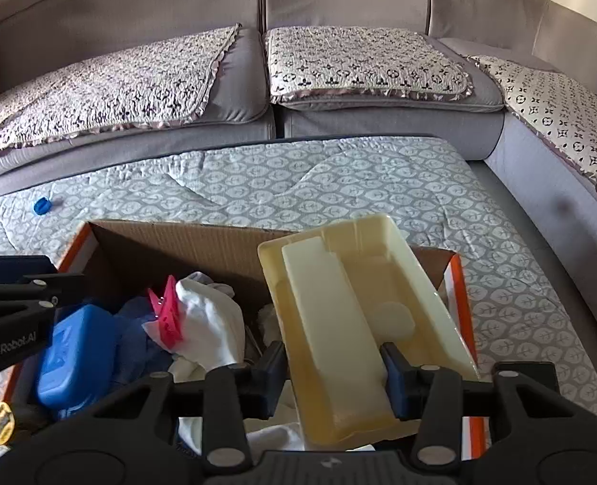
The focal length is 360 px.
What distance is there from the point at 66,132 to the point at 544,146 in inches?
45.37

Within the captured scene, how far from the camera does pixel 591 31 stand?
0.88 metres

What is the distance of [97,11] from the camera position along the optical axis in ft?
3.15

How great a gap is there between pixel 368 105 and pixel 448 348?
751 mm

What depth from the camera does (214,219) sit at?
348mm

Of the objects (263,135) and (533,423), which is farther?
(263,135)

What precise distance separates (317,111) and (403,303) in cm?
71.9

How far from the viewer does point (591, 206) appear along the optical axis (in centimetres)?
60.0

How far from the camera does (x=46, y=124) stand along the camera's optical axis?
2.178 ft

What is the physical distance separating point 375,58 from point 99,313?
35.15 inches

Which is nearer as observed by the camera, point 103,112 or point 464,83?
point 103,112

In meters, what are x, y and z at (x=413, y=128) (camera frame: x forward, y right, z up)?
(0.842, 0.287, 0.297)

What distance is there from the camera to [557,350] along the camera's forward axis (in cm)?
24.5

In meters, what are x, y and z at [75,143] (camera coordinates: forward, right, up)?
(0.687, -0.520, 0.238)

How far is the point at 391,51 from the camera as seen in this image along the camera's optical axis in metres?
0.87

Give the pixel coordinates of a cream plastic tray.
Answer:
(351, 307)

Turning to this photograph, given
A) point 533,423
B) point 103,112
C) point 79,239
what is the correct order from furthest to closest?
point 103,112, point 79,239, point 533,423

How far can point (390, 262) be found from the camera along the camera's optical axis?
0.514ft
